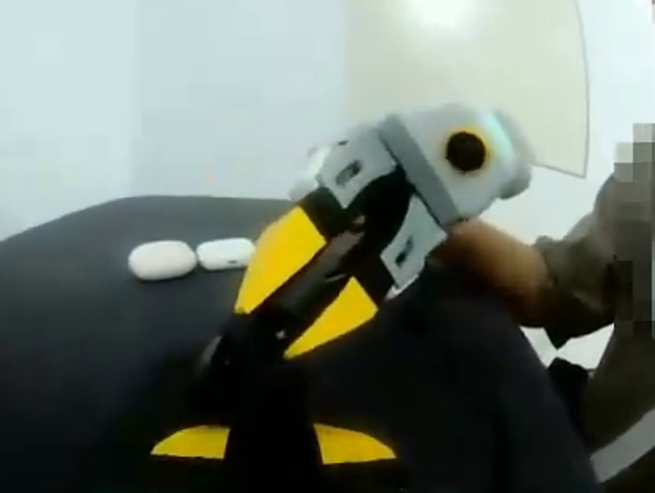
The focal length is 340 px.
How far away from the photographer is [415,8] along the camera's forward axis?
0.55 m

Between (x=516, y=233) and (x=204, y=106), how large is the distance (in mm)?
743

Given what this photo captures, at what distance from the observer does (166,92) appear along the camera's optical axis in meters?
0.65

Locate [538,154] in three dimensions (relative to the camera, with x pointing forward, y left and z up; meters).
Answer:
(0.604, -0.469, 0.205)

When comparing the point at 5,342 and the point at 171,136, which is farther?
the point at 171,136

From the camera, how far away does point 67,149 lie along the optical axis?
0.50 meters

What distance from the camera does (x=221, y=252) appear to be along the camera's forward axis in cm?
31.3

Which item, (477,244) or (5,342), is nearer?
(5,342)

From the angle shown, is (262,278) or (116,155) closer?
(262,278)

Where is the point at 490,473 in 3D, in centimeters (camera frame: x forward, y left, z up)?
(11.0, -7.7, -9.6)

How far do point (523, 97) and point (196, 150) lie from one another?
28.98 inches

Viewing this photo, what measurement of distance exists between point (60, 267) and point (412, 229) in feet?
1.13

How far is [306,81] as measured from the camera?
629 mm

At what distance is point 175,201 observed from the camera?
640 mm

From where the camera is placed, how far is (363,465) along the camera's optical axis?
0.07 m

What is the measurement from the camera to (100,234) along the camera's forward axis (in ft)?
1.30

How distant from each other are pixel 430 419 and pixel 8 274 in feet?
1.37
